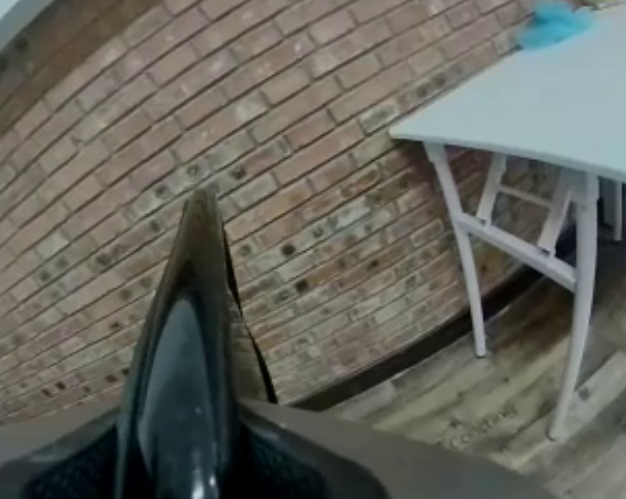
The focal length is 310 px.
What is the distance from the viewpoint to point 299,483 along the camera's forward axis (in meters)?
0.071

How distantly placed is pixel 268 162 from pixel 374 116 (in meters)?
0.272

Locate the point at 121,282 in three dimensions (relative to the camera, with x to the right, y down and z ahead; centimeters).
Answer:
(-48.2, 9.1, 69.3)

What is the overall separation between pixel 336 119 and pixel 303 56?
15.6 cm

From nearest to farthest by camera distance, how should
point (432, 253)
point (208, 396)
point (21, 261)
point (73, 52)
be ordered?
point (208, 396)
point (73, 52)
point (21, 261)
point (432, 253)

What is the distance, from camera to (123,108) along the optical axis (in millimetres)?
557

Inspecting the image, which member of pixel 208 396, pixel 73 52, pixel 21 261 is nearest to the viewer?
pixel 208 396

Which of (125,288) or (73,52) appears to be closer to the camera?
(73,52)

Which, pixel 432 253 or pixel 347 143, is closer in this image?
pixel 347 143

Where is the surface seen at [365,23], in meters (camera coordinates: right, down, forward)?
(0.156, -0.502, 0.661)

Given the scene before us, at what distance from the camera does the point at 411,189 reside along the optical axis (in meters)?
0.833

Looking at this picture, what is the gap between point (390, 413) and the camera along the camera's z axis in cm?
94.3

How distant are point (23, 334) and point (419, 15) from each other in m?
1.410

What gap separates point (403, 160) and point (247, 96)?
405 mm

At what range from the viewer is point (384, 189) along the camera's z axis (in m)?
0.810

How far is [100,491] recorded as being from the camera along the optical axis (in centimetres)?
6.1

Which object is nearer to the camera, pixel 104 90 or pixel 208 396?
pixel 208 396

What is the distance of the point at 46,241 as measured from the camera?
1.938 ft

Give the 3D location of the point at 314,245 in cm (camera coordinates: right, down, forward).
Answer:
(0.3, -1.0, 80.9)

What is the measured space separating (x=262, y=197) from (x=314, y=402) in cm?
69.5

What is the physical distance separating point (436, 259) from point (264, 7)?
774 mm

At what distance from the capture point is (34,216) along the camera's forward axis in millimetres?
559

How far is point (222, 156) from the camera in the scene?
2.185ft
